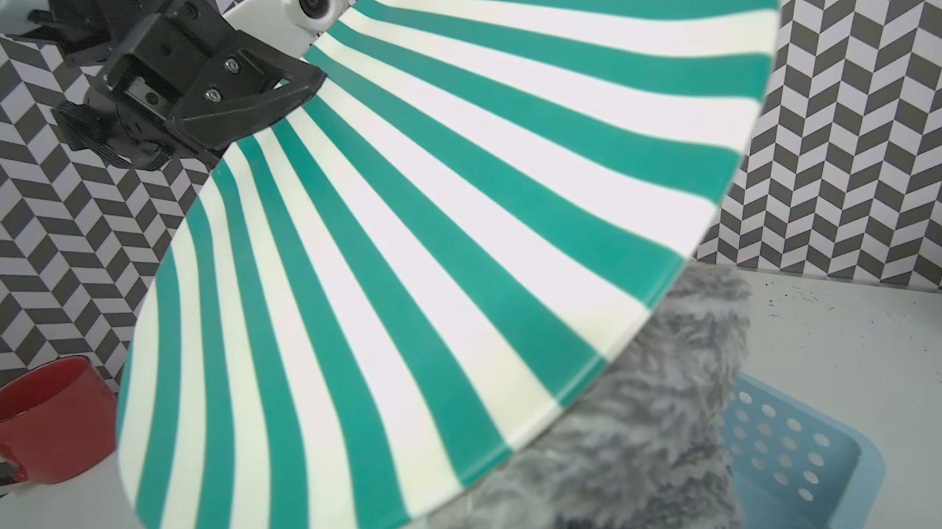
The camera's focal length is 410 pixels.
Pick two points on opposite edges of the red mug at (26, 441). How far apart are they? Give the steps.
Real span ≈ 11.4 cm
Endpoints: (0, 388), (48, 484)
Span in the image = √((48 − 0)² + (484 − 388)²) = 107 px
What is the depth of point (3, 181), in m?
0.429
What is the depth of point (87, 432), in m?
0.404
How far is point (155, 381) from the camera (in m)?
0.134
